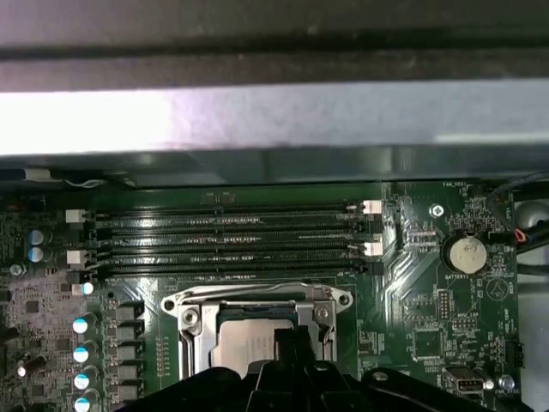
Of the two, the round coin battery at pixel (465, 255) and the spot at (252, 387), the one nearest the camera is the spot at (252, 387).
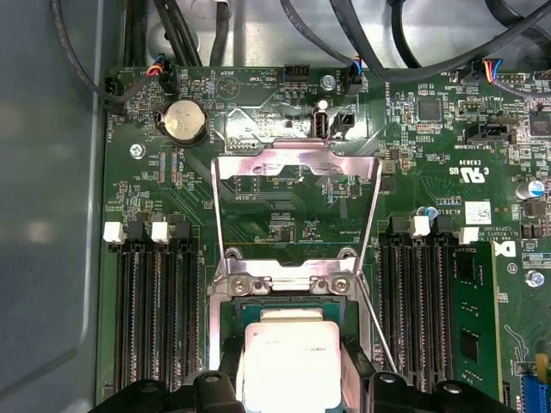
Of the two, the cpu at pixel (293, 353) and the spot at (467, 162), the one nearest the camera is the cpu at pixel (293, 353).
